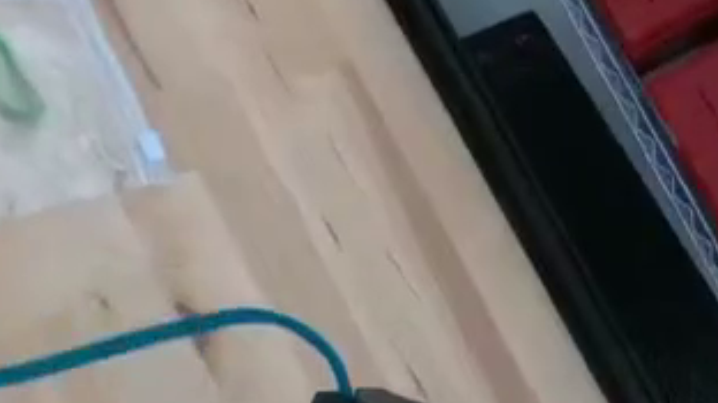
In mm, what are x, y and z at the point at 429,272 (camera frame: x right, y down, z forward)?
(38, 41, 421)

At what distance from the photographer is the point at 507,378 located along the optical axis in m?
0.422

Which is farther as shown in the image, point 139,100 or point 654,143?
point 654,143

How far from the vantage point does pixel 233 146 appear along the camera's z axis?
38.1cm

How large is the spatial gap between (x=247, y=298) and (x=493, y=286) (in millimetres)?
163

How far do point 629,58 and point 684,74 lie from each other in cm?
9.0

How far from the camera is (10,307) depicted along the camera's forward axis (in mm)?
286

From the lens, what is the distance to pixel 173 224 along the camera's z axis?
0.343 metres

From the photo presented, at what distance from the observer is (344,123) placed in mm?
431

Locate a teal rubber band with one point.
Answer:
[113, 351]

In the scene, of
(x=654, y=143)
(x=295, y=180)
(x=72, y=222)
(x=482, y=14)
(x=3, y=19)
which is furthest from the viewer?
(x=482, y=14)

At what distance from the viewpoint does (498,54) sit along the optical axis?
79.8 centimetres

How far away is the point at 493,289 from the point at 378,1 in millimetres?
195

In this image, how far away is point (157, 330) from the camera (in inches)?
12.49

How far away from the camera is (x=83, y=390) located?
28.8 centimetres

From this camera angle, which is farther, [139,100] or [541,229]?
[541,229]

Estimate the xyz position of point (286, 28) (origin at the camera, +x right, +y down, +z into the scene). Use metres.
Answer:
(-0.043, -0.097, 0.436)

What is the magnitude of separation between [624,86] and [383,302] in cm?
102.1
